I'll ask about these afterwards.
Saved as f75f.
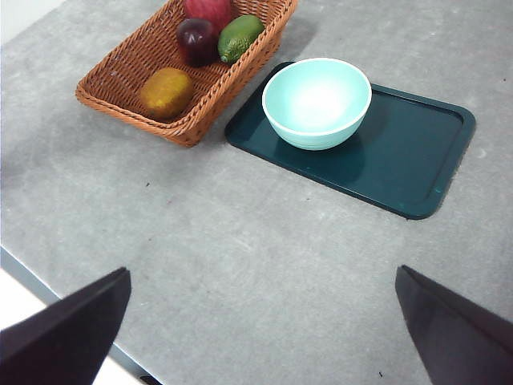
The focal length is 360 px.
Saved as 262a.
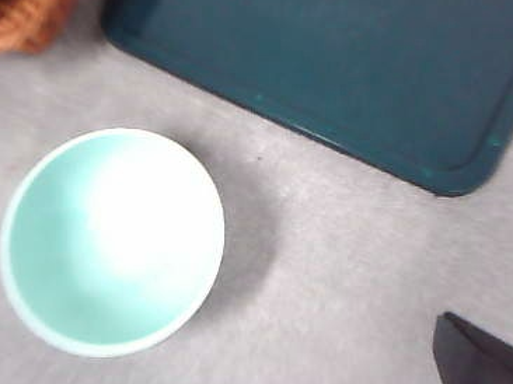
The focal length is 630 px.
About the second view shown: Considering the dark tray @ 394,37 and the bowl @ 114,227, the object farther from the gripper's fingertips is the dark tray.
